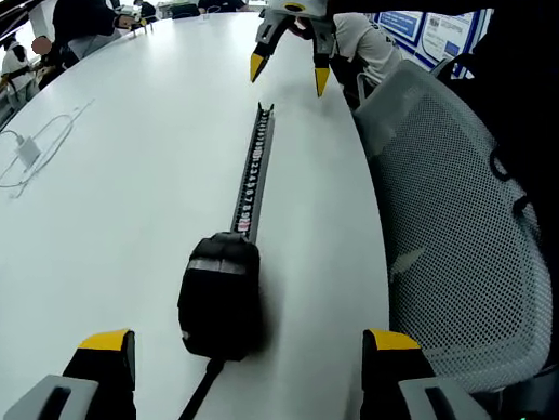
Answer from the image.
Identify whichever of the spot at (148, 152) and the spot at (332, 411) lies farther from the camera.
spot at (148, 152)
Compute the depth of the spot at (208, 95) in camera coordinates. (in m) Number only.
0.377
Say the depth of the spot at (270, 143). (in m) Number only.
0.310
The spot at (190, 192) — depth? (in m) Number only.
0.251
